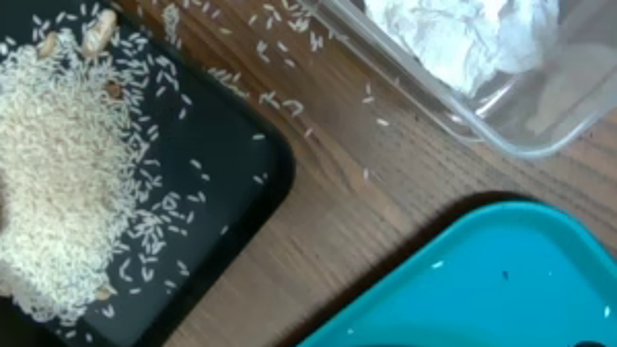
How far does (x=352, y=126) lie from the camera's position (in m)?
0.36

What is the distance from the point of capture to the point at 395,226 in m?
0.37

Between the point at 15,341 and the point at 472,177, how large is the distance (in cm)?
27.0

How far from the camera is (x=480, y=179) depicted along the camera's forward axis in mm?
368

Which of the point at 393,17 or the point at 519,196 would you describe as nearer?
the point at 393,17

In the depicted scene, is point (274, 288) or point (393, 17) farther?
point (274, 288)

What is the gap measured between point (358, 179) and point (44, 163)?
0.573 feet

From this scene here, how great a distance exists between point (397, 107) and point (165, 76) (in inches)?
4.99

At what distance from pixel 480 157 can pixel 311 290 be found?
0.12 meters

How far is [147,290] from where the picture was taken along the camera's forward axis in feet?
1.22

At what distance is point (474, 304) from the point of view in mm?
373

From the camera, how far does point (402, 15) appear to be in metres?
0.31

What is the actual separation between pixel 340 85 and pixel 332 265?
99mm

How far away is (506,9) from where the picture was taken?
31.1 cm

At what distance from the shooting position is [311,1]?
1.170 feet

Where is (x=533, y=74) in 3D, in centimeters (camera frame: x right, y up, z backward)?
(11.0, 4.9, -33.8)

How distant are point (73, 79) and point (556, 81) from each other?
0.819 feet

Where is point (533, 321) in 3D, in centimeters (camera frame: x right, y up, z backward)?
(11.9, -7.9, -37.5)

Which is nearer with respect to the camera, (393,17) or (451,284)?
(393,17)

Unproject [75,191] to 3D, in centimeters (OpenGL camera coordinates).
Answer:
(-13.1, -1.0, -36.4)

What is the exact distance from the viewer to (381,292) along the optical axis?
366mm
